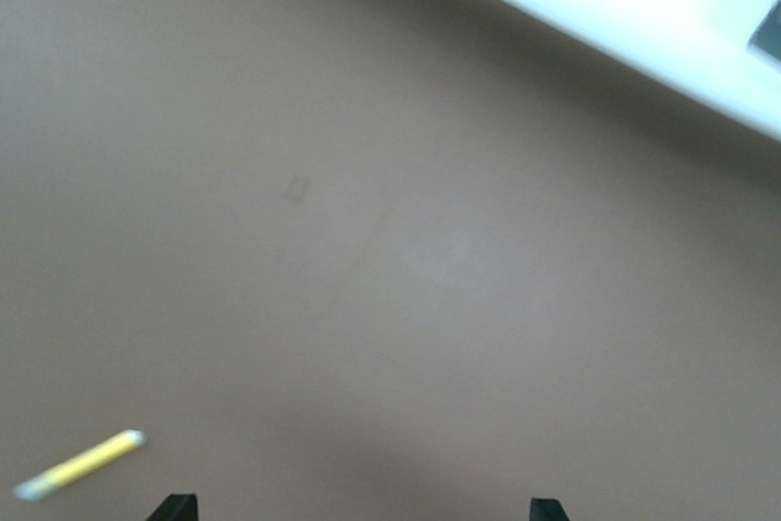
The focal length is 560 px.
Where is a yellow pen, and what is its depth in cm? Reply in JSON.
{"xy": [80, 465], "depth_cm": 56.1}
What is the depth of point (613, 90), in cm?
56.0
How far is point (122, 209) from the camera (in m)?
0.589
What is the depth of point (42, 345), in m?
0.584
